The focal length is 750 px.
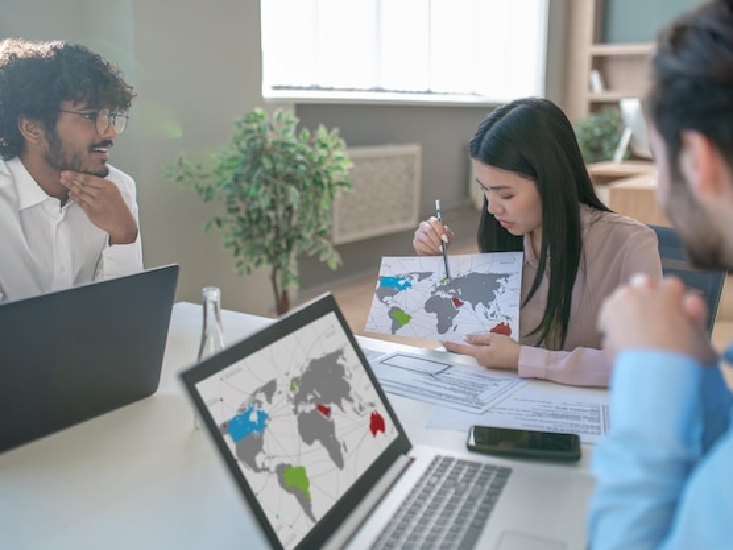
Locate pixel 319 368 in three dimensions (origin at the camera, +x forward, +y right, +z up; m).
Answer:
(0.96, -0.06, -0.12)

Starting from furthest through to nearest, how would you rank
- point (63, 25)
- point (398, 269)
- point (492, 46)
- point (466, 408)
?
point (492, 46)
point (63, 25)
point (398, 269)
point (466, 408)

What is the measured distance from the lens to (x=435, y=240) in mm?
1700

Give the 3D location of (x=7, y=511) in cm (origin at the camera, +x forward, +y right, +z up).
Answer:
(93, -45, -29)

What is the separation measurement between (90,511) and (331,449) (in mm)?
314

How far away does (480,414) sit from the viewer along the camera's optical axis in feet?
4.00

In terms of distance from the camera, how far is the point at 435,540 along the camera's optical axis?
832 mm

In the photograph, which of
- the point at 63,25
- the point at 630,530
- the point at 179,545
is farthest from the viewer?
the point at 63,25

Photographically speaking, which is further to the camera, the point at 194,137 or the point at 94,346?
the point at 194,137

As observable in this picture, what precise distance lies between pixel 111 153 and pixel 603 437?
257cm

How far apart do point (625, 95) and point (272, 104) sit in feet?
12.2

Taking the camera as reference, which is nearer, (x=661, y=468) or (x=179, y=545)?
(x=661, y=468)

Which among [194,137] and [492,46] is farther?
[492,46]

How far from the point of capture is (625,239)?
158cm

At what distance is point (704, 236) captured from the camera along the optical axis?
2.30 feet

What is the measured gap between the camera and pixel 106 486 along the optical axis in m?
1.00

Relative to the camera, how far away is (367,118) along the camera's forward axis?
449 cm

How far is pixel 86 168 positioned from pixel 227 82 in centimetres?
189

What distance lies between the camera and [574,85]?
260 inches

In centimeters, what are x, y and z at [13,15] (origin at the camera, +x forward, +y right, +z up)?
(271, -128, 94)

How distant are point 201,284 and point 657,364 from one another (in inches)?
117

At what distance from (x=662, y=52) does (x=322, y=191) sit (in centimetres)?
251

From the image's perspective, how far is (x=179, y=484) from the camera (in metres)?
1.00
